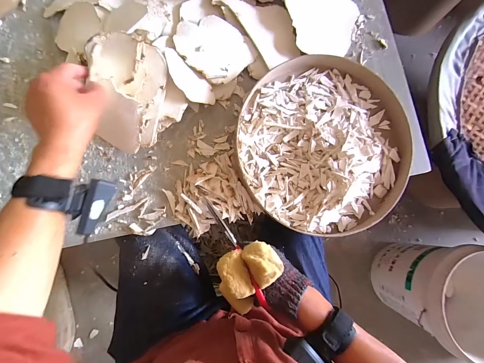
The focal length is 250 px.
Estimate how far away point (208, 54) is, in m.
0.42
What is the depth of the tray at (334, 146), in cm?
42.6
